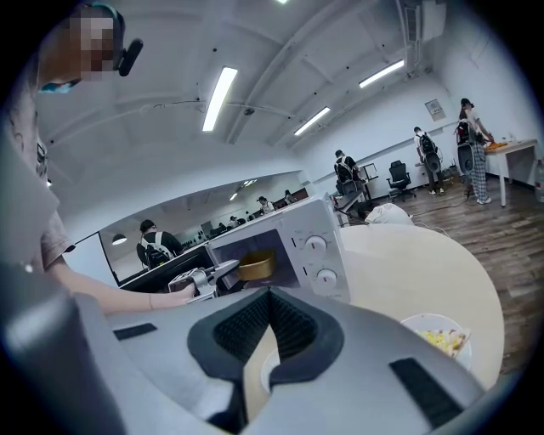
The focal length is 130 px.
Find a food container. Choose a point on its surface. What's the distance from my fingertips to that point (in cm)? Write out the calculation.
Where the fingertips would meet: pixel (264, 280), depth ≈ 10.7 cm
Food container: pixel (257, 265), depth ≈ 31.7 cm
Ahead = object depth - fingertip depth = 31.7 - 10.7 = 21.0 cm
Right of the fingertips ≈ -3.1 cm
Down from the fingertips ≈ 6.4 cm
Distance = √(ahead² + right² + down²) = √(21.0² + (-3.1)² + 6.4²) = 22.2 cm
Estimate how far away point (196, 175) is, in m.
2.64
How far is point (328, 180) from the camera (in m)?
4.43
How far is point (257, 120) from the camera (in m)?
2.89
